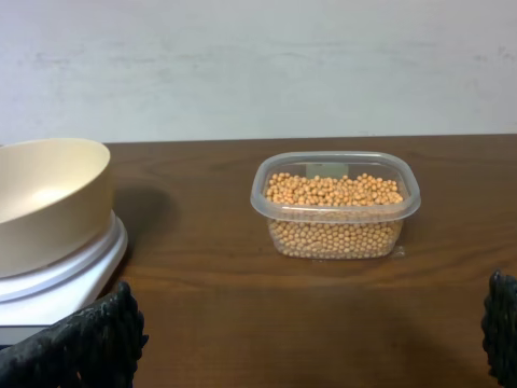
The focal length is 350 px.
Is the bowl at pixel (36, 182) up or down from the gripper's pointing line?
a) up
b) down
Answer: b
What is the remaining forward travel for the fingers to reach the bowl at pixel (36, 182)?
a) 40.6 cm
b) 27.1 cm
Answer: b
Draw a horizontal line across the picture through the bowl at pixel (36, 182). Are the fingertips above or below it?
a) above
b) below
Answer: b
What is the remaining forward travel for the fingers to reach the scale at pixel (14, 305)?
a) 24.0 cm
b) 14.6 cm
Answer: b
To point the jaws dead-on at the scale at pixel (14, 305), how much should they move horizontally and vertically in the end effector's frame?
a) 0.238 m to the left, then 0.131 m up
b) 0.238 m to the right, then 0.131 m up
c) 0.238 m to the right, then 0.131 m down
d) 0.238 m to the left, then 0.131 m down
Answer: d
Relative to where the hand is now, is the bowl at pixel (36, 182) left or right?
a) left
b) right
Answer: a
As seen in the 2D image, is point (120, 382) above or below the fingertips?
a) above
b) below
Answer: b
